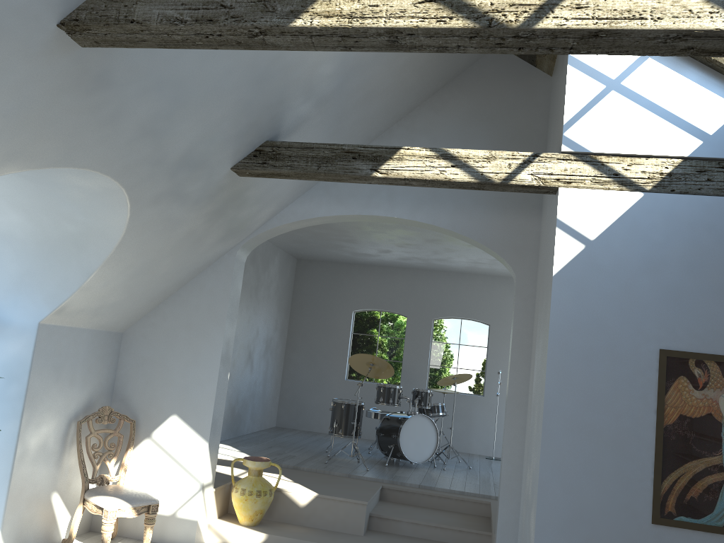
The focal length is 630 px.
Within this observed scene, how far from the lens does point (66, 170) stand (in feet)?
12.4

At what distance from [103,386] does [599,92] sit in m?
4.80

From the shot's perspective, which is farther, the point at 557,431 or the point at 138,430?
the point at 138,430

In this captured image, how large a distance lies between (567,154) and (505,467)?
2587 millimetres

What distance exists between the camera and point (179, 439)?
570 centimetres

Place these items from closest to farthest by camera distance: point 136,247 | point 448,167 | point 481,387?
point 448,167 < point 136,247 < point 481,387

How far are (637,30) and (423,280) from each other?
852cm

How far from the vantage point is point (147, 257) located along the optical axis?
5.02 meters

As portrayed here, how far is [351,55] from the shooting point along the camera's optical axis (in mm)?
4380

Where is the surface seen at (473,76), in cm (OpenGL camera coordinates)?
(102, 179, -574)

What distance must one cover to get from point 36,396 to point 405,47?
13.2ft

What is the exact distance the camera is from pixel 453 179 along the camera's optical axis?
433 cm

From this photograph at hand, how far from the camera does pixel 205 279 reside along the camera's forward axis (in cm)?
590

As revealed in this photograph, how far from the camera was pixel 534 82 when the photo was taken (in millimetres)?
5628

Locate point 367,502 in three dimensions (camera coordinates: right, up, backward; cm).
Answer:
(5, -221, -601)

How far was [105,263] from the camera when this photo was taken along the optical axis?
4.69 metres

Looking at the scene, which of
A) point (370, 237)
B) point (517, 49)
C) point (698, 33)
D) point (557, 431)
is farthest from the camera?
point (370, 237)

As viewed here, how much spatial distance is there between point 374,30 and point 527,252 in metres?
3.33

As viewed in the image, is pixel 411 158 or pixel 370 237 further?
pixel 370 237

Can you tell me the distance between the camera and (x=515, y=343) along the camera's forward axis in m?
5.30

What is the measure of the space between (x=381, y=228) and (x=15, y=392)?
4420 millimetres

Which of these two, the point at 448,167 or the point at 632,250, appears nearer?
the point at 632,250

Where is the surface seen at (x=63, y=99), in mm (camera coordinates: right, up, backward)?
(-1482, 854, -3110)
